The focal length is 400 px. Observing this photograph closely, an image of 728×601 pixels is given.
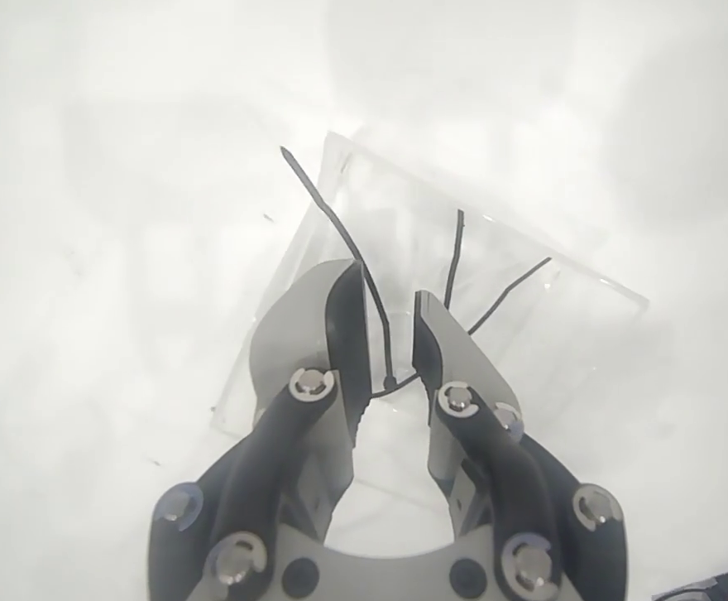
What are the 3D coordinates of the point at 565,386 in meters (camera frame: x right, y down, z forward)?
(0.084, 0.036, 0.159)

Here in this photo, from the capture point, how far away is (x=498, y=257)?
0.464 ft

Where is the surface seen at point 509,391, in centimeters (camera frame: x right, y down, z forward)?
(3.5, 2.2, 9.2)

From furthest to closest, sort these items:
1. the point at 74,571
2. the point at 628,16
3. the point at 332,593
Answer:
the point at 74,571, the point at 628,16, the point at 332,593

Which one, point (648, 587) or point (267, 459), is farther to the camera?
point (648, 587)

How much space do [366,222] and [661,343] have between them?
0.127 m

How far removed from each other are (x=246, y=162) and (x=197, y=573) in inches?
4.64

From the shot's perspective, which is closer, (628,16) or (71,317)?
(628,16)

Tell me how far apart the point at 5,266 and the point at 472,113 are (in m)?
0.188

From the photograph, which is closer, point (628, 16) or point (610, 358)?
point (628, 16)

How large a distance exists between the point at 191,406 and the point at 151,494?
0.209 feet

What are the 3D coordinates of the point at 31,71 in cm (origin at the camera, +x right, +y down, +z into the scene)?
(-11.2, -7.7, 13.2)

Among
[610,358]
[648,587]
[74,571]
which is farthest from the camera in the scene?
[74,571]

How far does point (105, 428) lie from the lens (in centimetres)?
18.8

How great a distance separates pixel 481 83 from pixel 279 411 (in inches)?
4.46

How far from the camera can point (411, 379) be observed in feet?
0.535

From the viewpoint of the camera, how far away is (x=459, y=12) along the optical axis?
0.115m

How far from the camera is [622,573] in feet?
0.198

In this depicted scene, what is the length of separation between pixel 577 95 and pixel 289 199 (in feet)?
0.331

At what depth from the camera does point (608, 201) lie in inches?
5.15

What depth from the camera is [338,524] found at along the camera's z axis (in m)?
0.198

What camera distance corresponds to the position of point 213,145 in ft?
0.447

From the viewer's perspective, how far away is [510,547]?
0.058m
